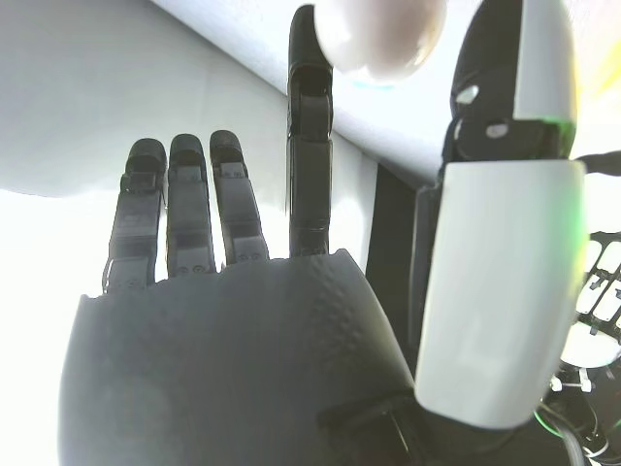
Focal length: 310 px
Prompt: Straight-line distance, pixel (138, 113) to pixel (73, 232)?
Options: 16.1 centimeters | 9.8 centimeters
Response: 9.8 centimeters

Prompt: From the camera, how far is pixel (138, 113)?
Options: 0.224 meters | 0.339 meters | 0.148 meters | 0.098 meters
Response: 0.224 meters

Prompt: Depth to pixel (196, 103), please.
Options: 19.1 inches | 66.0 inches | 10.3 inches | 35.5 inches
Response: 10.3 inches

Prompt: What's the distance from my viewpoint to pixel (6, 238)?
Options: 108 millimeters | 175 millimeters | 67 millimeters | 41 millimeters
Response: 175 millimeters

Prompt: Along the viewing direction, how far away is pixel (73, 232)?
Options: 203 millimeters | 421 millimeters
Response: 203 millimeters

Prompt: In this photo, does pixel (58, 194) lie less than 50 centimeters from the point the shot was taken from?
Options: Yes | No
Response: Yes

